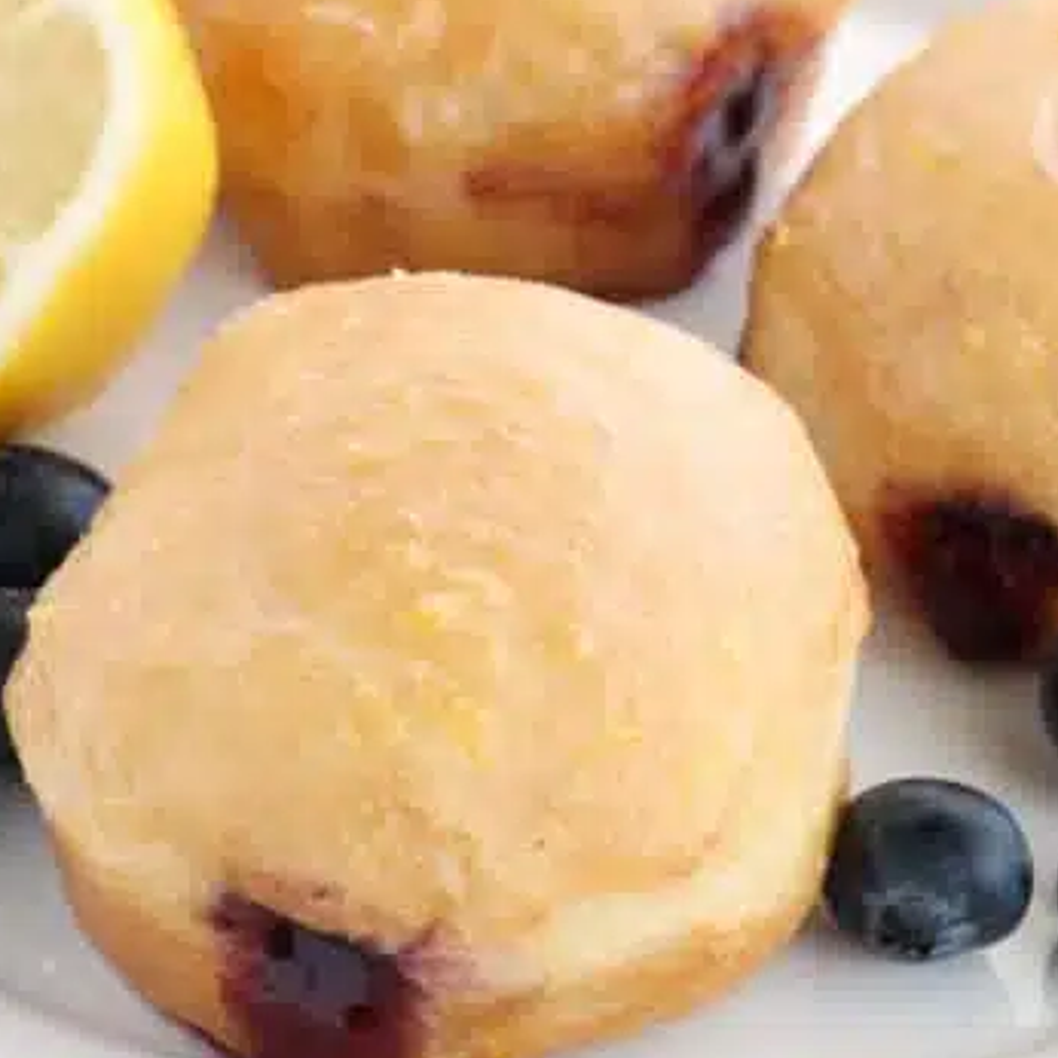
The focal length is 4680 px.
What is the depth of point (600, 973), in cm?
34.3
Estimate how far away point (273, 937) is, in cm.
33.9
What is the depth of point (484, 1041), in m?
0.343
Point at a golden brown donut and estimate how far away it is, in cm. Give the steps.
Position in the image: (444, 686)
Edges: (96, 937), (799, 429)
Size in pixels = √((799 - 96)² + (937 - 429)²) = 867 px
Physical size ≈ 6.4 cm
Depth = focal length · physical size / size in pixels = 4680 · 6.4 / 867 = 34.5 cm
